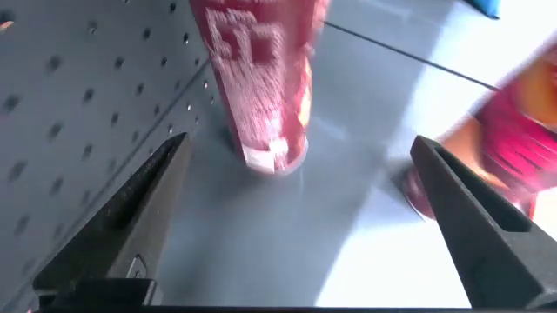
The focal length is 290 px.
### What's the extra depth of the spot at pixel column 315, row 288 beyond the spot at pixel column 148, row 52?
A. 55 millimetres B. 34 millimetres
A. 55 millimetres

### Could you tell me how far apart the spot at pixel column 209, row 131 and the spot at pixel column 148, row 52 really are?
A. 513 millimetres B. 240 millimetres C. 112 millimetres D. 53 millimetres
C. 112 millimetres

### In terms of distance to the camera, which is greater: the spot at pixel column 406, row 79 or the spot at pixel column 92, row 92?
A. the spot at pixel column 406, row 79 B. the spot at pixel column 92, row 92
A. the spot at pixel column 406, row 79

### Figure out the depth difference between the spot at pixel column 209, row 131 and the closer spot at pixel column 543, row 189
A. 130 millimetres B. 614 millimetres C. 283 millimetres D. 1332 millimetres
A. 130 millimetres

